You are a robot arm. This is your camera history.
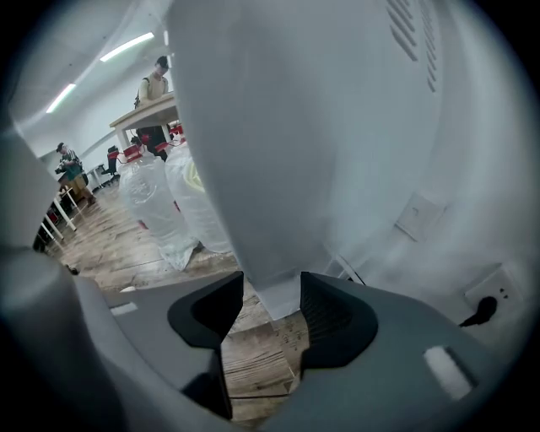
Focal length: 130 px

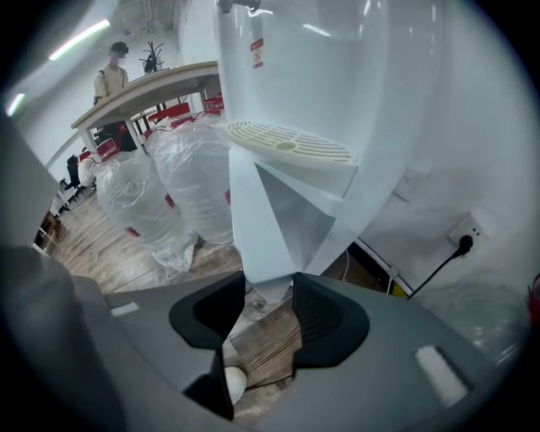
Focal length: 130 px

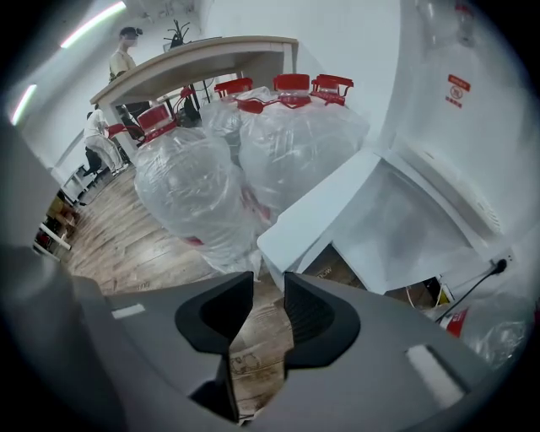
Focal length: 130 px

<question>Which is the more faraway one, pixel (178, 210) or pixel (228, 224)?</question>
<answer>Pixel (228, 224).</answer>
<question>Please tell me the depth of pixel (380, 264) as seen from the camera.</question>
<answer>27.1 centimetres.</answer>
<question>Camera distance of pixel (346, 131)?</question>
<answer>20.4 centimetres.</answer>
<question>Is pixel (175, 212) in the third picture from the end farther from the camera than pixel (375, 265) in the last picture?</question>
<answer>Yes.</answer>
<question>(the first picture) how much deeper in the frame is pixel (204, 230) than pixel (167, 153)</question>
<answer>15.7 centimetres.</answer>
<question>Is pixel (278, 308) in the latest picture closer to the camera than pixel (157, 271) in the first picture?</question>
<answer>Yes.</answer>
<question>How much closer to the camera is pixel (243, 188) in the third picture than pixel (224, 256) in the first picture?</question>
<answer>19.5 centimetres.</answer>
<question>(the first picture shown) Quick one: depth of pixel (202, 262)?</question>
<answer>50.0 centimetres.</answer>
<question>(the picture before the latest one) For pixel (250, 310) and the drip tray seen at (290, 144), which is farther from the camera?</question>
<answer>Pixel (250, 310).</answer>
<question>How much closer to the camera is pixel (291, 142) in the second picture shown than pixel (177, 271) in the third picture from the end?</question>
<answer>35.3 centimetres.</answer>
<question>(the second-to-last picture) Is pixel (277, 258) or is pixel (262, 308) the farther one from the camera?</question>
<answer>Pixel (262, 308).</answer>
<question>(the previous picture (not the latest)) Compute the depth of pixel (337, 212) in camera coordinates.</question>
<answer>10.9 centimetres.</answer>
